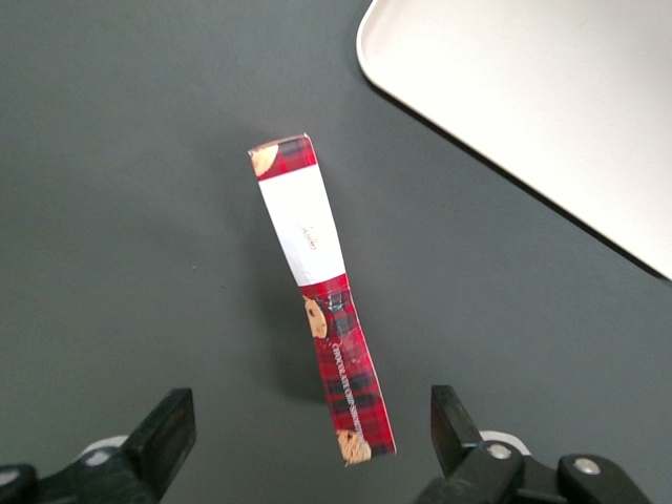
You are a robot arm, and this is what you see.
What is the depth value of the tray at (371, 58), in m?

0.316

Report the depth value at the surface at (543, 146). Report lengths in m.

0.336

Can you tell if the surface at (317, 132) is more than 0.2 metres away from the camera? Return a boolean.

True

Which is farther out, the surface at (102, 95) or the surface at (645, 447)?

surface at (645, 447)

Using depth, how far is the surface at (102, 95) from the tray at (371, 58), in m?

0.211

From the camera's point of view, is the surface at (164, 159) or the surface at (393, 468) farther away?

surface at (393, 468)

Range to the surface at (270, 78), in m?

0.317

